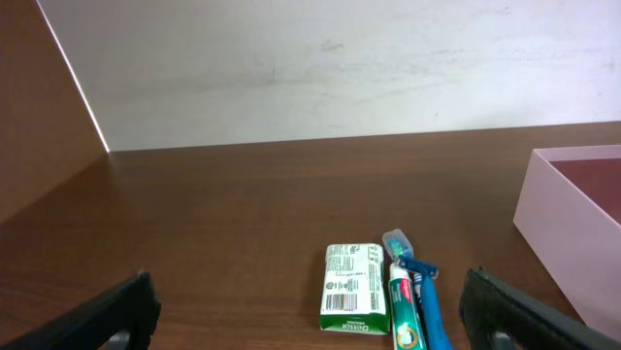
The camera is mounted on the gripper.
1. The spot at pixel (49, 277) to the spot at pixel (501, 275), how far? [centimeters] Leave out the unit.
49.4
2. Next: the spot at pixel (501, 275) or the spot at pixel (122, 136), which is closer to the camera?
spot at pixel (501, 275)
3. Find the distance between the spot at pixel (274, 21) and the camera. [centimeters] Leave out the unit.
53.1
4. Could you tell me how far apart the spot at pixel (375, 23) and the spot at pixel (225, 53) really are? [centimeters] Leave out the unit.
26.7
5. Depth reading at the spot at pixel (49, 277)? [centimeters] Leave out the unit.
36.5
